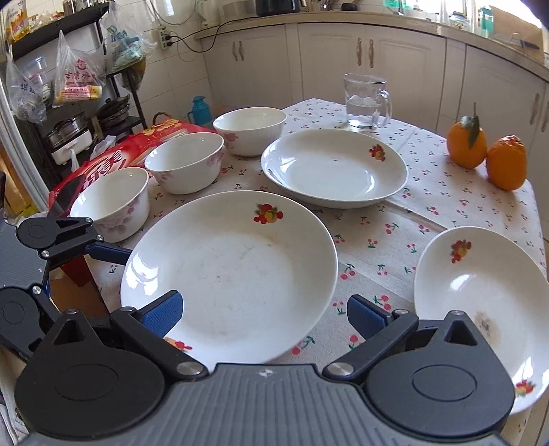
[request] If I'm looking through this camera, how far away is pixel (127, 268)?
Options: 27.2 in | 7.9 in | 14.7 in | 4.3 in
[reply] 7.9 in
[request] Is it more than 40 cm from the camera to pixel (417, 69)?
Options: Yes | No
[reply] Yes
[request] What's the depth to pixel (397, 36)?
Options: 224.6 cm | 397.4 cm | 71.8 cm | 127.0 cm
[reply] 71.8 cm
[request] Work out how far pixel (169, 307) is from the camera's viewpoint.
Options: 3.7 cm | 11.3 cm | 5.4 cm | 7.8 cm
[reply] 11.3 cm
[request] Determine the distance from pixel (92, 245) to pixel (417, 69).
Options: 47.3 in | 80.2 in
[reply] 47.3 in
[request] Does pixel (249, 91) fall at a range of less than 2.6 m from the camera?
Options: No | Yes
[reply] Yes
